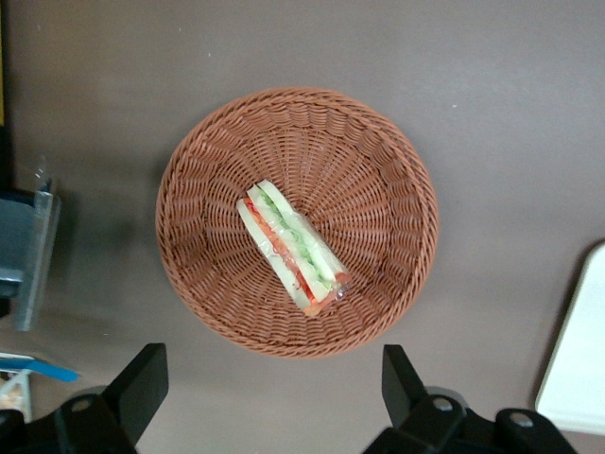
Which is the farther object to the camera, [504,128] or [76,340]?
[76,340]

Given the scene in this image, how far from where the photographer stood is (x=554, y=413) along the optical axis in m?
0.49

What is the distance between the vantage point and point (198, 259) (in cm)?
42.4

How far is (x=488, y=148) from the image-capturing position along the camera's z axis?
40.1 cm

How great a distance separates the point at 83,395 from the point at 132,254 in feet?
1.24

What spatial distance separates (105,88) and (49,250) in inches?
7.22

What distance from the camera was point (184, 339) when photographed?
485 mm

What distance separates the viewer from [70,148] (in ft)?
1.38

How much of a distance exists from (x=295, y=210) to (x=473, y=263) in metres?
0.23

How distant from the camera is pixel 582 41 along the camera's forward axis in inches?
14.54

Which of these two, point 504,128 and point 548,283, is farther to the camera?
point 548,283

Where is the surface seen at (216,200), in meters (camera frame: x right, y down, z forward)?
(-0.101, -0.036, 0.418)

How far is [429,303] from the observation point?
1.498 feet

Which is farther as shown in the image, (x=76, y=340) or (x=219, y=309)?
(x=76, y=340)

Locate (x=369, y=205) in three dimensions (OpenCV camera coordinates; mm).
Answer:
(71, -29, 410)

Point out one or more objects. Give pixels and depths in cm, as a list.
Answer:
- basket (379, 161): 38.6 cm

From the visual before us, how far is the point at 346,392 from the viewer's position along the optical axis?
1.636ft

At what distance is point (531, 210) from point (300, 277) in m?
0.29
